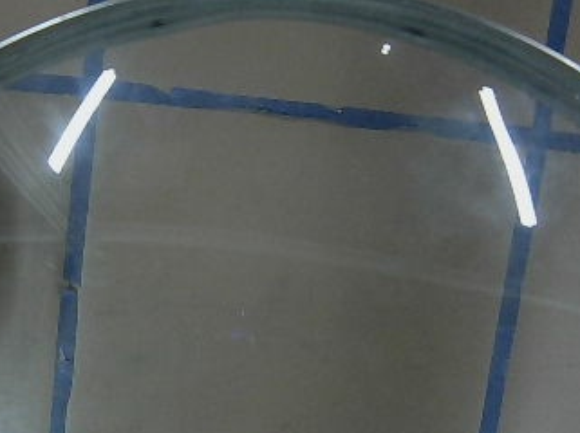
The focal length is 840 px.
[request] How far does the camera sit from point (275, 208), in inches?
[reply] 17.6 in
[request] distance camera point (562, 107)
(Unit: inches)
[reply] 7.4 in
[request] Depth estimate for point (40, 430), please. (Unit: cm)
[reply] 44.7 cm
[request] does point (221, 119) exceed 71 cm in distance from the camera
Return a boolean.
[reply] false
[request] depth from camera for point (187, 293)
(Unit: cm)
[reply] 44.7 cm
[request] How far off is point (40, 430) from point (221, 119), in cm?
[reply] 19.7 cm
